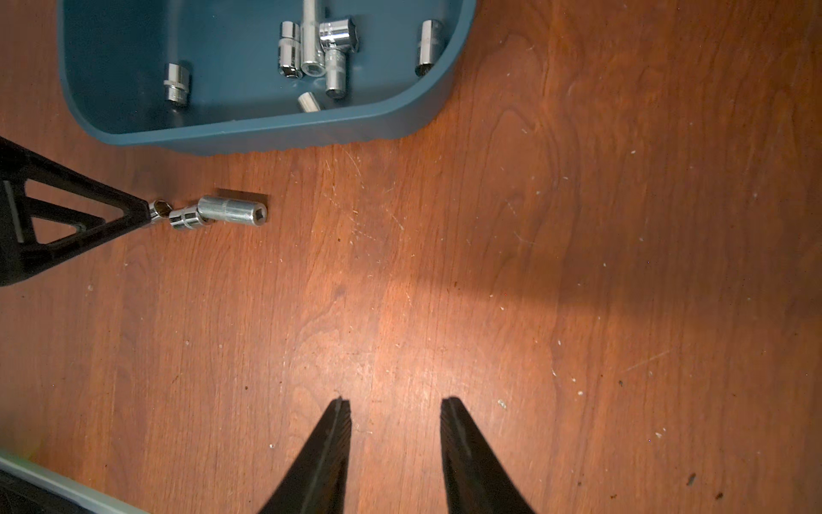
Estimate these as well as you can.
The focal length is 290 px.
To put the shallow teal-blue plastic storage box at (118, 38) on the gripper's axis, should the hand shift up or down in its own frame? up
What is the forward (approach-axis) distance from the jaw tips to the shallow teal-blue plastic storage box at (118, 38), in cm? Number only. 17.6
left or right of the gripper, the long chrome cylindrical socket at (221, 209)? left
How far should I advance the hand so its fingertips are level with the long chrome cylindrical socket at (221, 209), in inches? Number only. 5.4
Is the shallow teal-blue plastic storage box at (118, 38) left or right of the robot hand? left
